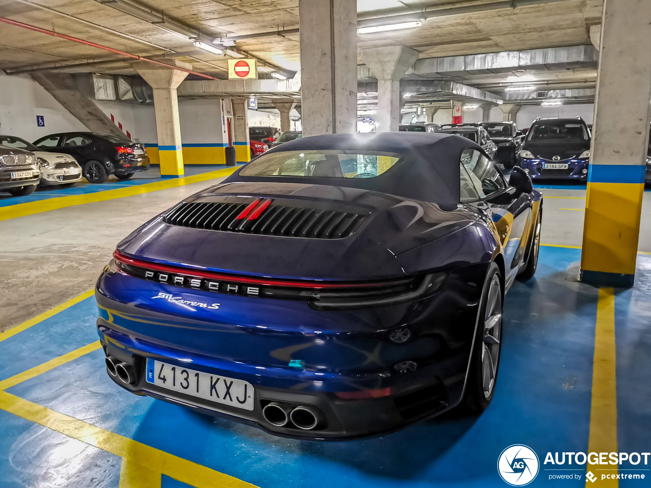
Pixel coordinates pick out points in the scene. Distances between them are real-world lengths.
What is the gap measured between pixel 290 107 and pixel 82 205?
71.7ft

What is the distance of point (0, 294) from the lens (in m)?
4.10

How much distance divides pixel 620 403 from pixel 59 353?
319 cm

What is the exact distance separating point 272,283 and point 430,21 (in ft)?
35.9

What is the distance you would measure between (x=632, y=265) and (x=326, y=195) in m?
3.37

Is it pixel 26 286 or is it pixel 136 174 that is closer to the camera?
pixel 26 286

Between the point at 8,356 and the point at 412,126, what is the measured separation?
15332 mm

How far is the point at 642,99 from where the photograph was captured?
3844 mm

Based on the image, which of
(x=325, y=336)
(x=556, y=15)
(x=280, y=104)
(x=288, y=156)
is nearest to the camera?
(x=325, y=336)

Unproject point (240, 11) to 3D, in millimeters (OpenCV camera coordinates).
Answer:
(-1770, -4858, 9845)

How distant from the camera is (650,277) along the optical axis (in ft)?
14.3

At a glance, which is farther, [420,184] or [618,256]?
[618,256]

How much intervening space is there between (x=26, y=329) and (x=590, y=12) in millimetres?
12002

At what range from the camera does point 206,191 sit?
2.33 meters

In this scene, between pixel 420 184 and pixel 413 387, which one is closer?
pixel 413 387

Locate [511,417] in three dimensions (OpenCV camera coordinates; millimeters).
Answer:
(874, 815, 2212)

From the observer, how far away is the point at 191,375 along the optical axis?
1674 mm

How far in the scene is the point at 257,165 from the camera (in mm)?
2801

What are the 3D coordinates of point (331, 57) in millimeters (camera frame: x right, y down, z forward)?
(84, -2476, 6262)

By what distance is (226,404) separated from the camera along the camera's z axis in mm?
1638

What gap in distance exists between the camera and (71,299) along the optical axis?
3.98m

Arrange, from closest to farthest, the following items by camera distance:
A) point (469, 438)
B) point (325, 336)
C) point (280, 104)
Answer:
point (325, 336) < point (469, 438) < point (280, 104)

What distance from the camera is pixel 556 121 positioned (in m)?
12.0
